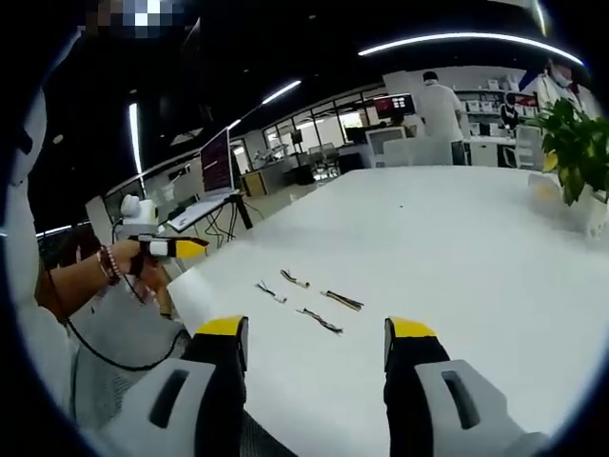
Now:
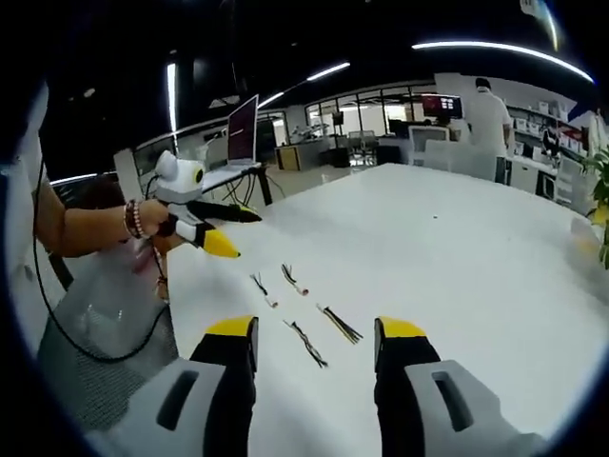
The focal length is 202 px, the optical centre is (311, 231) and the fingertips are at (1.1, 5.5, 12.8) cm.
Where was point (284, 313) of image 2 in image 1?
[294, 304]
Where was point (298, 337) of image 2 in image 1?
[311, 318]
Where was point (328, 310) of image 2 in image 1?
[330, 292]
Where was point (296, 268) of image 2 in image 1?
[293, 269]
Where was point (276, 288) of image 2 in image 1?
[281, 288]
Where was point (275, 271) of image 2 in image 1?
[276, 276]
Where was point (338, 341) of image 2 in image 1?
[346, 313]
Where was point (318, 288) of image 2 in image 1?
[317, 279]
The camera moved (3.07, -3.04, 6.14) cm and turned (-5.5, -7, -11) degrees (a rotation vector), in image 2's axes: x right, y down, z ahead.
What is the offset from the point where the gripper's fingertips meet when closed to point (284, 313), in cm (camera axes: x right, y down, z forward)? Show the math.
Same point in image 1: (294, 304)
Lens distortion: too large to triangulate
Estimated depth ≈ 27.0 cm
Right of the camera ≈ -3.8 cm
Down from the camera ≈ 11.7 cm
Offset = (right, down, depth) − fingertips = (-3.8, 11.7, 27.0) − (1.1, 5.5, 12.8) = (-4.9, 6.2, 14.2) cm
Is that point where the fingertips would close? no
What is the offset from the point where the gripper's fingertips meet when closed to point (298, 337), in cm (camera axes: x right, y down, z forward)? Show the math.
Same point in image 1: (311, 318)
Lens distortion: too large to triangulate
Estimated depth ≈ 23.1 cm
Right of the camera ≈ -1.7 cm
Down from the camera ≈ 13.4 cm
Offset = (right, down, depth) − fingertips = (-1.7, 13.4, 23.1) − (1.1, 5.5, 12.8) = (-2.8, 7.9, 10.3) cm
Is that point where the fingertips would close? no
